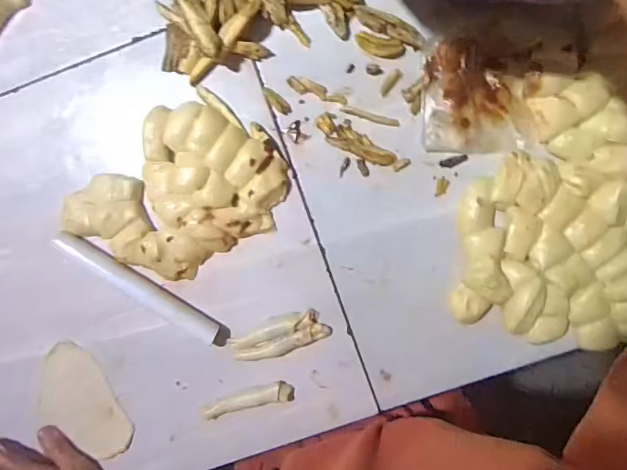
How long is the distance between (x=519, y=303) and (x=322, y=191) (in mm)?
247

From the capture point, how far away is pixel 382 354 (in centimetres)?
49.3

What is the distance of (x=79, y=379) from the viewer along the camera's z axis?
0.505m

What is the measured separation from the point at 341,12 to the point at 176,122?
215 millimetres

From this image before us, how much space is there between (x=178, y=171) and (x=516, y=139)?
37.3 centimetres

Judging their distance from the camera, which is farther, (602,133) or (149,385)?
(149,385)

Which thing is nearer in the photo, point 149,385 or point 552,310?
point 552,310

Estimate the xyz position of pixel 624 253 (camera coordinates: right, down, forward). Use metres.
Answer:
(0.327, 0.019, 0.443)

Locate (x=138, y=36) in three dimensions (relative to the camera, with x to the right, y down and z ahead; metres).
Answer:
(-0.201, -0.228, 0.482)

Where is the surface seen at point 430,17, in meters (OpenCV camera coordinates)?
(0.123, -0.230, 0.444)

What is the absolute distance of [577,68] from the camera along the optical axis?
17.40 inches

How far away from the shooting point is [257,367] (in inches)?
19.41

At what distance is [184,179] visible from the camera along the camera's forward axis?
468 millimetres

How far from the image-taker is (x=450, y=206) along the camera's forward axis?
47.4 cm

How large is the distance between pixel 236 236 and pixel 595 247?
39.0 cm

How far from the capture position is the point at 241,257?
48.6cm

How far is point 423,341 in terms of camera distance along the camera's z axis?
0.495 metres

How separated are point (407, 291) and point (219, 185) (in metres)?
0.246

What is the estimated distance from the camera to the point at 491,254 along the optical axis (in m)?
0.448

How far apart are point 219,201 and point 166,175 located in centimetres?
6.5
